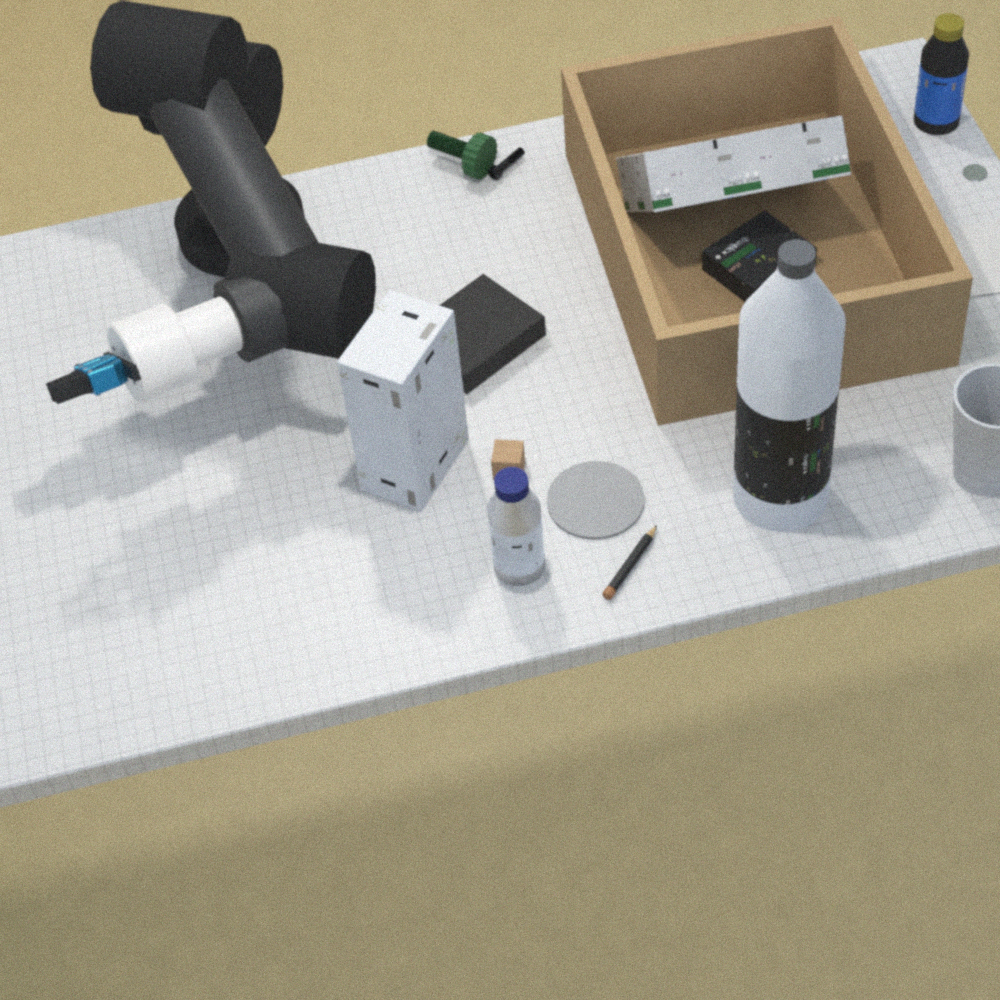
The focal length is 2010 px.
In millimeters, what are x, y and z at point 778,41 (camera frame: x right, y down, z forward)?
(290, -478, 2093)

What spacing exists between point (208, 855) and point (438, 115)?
56.58 inches

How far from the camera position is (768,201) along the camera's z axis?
2.101 meters

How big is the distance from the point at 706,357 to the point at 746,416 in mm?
137

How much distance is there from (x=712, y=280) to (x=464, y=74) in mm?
1577

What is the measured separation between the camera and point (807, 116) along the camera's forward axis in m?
2.180

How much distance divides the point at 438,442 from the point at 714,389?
0.268 m

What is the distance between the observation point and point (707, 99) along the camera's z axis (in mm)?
2134

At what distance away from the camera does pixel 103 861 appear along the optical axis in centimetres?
256.7

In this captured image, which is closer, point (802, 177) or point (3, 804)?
point (3, 804)

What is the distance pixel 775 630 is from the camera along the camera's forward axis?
2722 mm

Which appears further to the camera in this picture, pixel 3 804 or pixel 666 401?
pixel 666 401

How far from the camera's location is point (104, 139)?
3452 millimetres

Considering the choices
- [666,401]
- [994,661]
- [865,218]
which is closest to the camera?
[666,401]

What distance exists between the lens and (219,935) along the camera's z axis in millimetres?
2491

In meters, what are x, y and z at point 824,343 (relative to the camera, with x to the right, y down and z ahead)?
(0.267, -0.129, 1.652)

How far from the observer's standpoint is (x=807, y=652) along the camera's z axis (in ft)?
8.846

